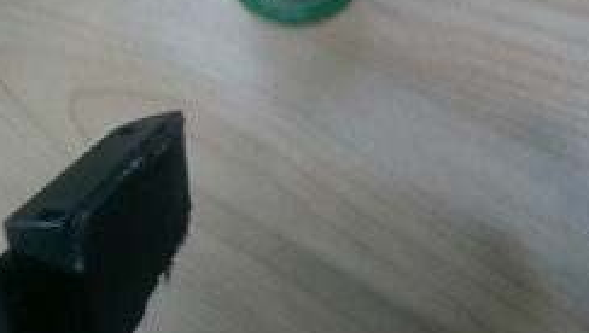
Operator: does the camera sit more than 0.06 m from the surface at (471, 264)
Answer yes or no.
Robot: yes
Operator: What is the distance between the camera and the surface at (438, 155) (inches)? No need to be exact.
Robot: 5 in
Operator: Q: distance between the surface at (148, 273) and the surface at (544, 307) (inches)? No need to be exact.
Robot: 3 in
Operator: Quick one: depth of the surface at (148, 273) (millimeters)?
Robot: 83 mm
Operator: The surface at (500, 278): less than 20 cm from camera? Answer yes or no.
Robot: yes
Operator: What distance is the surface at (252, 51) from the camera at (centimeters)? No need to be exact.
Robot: 14 cm
